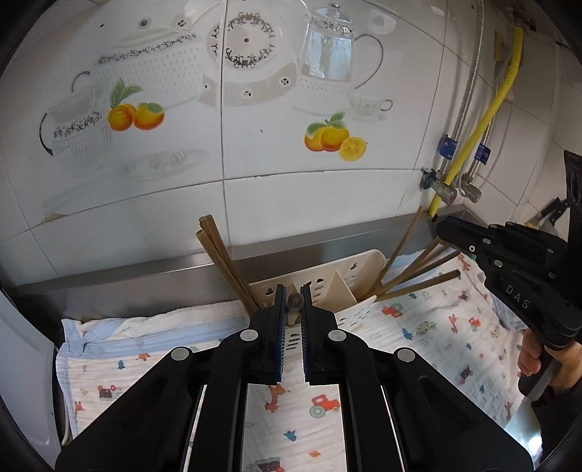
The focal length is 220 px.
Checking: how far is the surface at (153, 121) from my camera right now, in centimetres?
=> 17.5 centimetres
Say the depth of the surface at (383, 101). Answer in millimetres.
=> 253 millimetres
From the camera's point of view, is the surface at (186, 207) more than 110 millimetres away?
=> yep
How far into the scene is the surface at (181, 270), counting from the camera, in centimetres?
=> 28.2 centimetres
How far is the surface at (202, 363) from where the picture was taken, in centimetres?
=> 6.9 centimetres
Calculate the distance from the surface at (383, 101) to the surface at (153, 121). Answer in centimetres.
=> 28.9 centimetres
